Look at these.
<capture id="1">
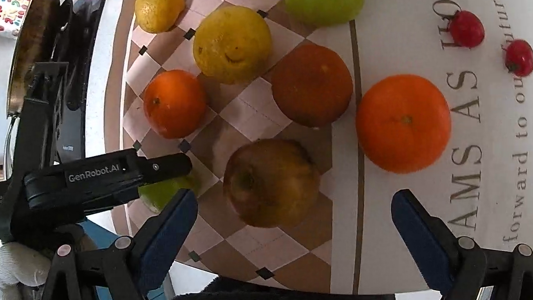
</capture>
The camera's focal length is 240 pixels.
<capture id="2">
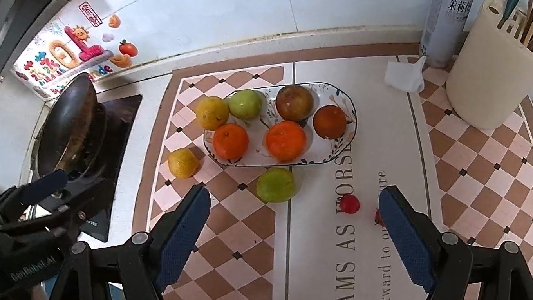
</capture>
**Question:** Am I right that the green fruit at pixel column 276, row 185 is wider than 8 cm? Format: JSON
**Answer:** {"answer": false}

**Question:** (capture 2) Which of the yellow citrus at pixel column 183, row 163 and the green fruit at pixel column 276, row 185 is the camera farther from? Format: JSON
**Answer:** {"answer": "yellow citrus"}

